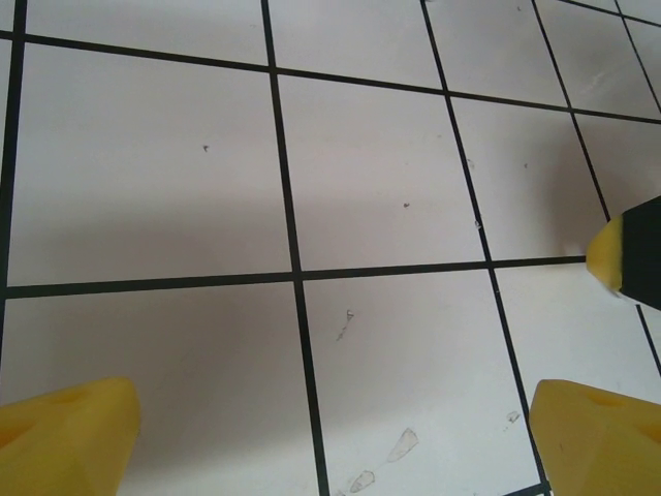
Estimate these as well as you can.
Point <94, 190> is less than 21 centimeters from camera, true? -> yes
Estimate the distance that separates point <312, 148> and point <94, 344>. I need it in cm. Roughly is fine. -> 12 centimeters
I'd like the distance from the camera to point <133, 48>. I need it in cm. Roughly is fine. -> 17 centimeters
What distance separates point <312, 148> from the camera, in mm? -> 187 millimeters
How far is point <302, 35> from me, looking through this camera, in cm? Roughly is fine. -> 20 centimeters
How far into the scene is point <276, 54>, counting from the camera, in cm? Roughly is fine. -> 20 centimeters
